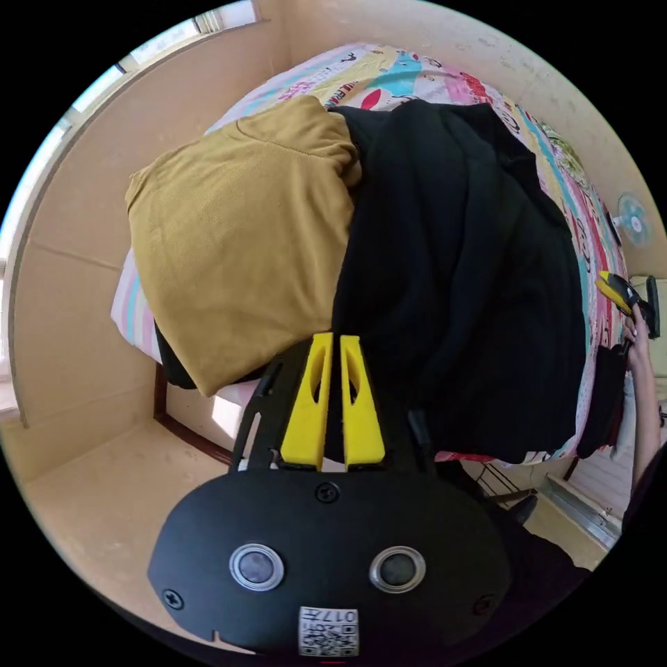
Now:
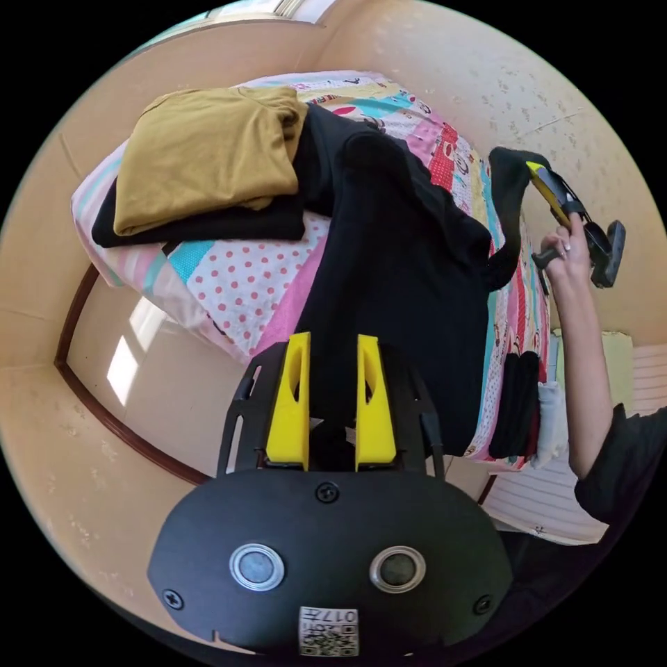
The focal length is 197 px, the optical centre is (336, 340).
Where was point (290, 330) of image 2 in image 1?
hidden
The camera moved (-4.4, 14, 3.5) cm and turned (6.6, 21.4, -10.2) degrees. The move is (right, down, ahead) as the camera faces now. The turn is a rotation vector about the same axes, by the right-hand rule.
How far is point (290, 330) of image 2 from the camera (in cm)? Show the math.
In image 1: hidden, so can't triangulate
Estimated depth ≈ 24.9 cm
